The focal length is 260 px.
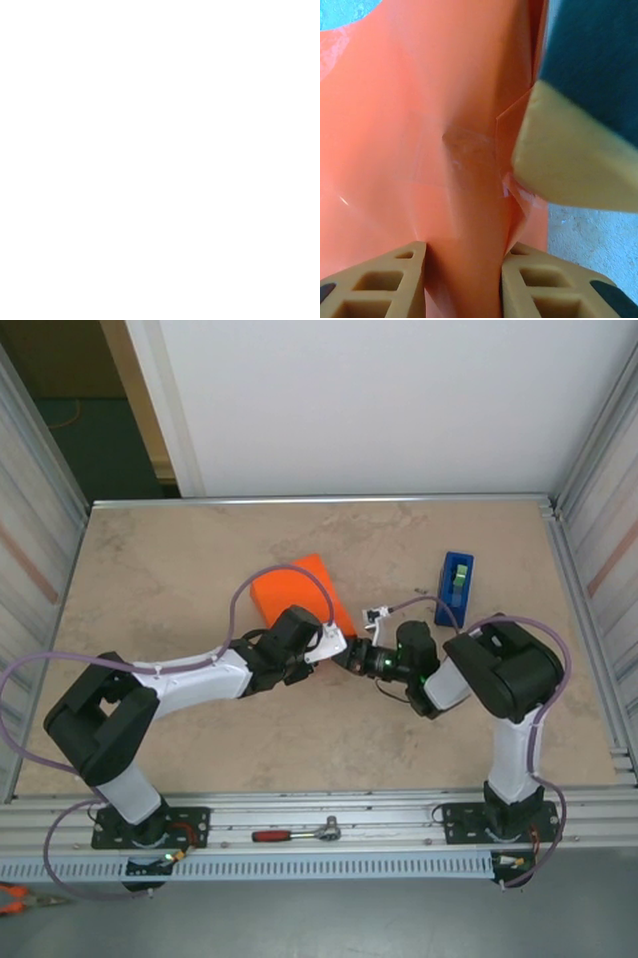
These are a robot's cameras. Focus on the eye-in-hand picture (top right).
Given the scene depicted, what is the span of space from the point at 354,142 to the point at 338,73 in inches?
1.48

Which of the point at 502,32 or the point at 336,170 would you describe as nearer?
the point at 502,32

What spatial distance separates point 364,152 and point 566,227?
0.108 meters

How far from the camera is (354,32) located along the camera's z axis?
4.73 inches

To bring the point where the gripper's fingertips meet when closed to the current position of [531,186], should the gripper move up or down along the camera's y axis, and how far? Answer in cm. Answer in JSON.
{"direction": "up", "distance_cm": 2.6}

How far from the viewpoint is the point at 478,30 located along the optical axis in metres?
0.081

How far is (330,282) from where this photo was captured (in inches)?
2.47

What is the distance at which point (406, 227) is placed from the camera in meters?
0.104

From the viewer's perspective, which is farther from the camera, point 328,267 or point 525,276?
point 328,267

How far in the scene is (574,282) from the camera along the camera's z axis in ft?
0.213

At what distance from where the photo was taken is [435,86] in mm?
84

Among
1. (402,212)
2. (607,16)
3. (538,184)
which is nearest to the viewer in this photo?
(607,16)

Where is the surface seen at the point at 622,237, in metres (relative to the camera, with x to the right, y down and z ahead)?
(0.067, 0.037, 0.125)

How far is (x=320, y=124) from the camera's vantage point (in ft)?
0.429

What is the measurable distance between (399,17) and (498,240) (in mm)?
92

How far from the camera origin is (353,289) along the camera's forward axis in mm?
60

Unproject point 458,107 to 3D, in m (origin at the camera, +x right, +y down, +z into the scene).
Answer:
(-0.006, -0.016, 0.080)

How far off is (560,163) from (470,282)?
0.044m

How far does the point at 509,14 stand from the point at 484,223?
65mm

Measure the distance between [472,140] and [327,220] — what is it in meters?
0.096

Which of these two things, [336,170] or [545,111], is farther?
[336,170]

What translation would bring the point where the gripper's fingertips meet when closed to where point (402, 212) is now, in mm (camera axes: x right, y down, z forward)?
(-25, -11, 12)

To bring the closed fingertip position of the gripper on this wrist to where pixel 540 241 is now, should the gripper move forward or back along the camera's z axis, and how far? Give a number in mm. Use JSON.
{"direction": "forward", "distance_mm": 36}

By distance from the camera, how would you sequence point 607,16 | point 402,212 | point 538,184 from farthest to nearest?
point 402,212 → point 538,184 → point 607,16

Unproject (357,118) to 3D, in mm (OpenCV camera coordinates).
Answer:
(-61, -20, 123)

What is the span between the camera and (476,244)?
0.074m

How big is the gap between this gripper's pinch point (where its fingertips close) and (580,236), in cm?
6.9
